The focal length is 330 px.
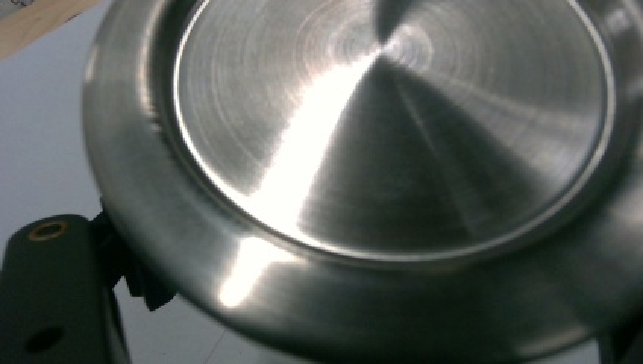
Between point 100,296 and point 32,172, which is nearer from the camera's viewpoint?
point 100,296

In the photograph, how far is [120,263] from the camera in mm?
73

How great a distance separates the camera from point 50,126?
247mm

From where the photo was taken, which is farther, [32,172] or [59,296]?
[32,172]

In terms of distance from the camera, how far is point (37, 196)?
214 millimetres

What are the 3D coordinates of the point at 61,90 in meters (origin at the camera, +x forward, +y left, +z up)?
(0.269, 0.214, 0.075)

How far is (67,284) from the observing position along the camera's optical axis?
2.12 inches

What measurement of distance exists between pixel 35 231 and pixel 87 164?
0.20 meters

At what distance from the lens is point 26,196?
0.702 feet

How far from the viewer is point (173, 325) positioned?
17.2 cm

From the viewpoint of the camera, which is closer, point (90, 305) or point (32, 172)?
point (90, 305)

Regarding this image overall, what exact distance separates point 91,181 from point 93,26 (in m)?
0.19

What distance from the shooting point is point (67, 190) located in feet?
0.71

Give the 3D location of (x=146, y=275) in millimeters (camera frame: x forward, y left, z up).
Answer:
(73, 39, -21)

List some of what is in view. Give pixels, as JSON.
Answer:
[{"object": "tin", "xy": [395, 137]}]

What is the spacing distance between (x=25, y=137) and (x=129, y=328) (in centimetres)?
17.7

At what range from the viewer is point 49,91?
268mm

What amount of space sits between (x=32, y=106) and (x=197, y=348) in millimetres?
238
